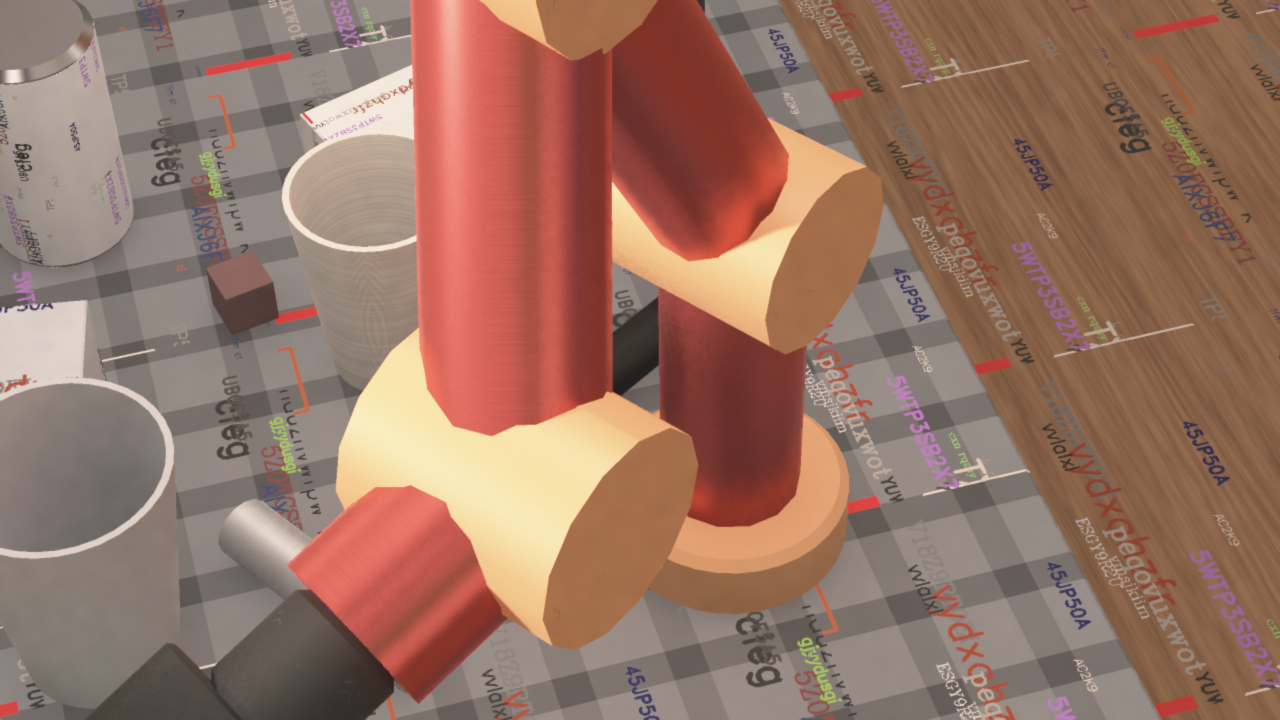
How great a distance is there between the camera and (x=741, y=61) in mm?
1303

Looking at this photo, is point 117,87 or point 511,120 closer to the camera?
point 511,120

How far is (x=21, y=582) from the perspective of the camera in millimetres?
951

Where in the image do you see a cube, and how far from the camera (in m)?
(242, 293), 1.158 m

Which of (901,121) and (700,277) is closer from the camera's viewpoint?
(700,277)

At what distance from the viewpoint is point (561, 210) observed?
2.415ft

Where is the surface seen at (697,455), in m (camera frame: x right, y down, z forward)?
(0.023, 0.038, 1.018)

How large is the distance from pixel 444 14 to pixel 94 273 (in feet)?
1.725

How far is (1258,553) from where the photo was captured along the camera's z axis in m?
1.891

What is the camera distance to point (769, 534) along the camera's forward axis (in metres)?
1.042

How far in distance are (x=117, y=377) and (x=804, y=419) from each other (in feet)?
1.042

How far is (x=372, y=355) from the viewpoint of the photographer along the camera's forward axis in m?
1.122

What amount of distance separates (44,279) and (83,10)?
0.442ft

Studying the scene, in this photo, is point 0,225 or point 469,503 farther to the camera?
point 0,225

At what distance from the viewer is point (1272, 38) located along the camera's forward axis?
2.301m

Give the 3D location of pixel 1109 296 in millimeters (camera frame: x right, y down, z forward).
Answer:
(386, -52, 2078)

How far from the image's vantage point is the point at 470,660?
1043 millimetres

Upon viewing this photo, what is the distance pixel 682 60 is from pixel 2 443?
35.5cm
